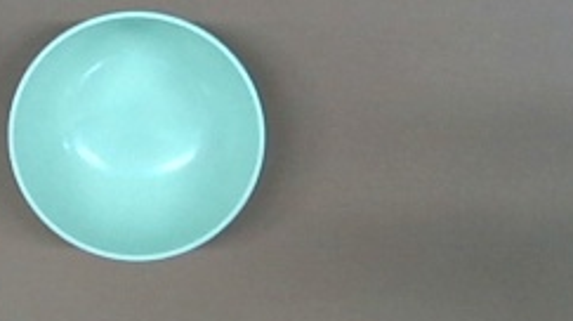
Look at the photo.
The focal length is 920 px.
Input: How wide should I open the fingers to get around the green bowl at pixel (135, 128)?
Output: Around 0.136 m
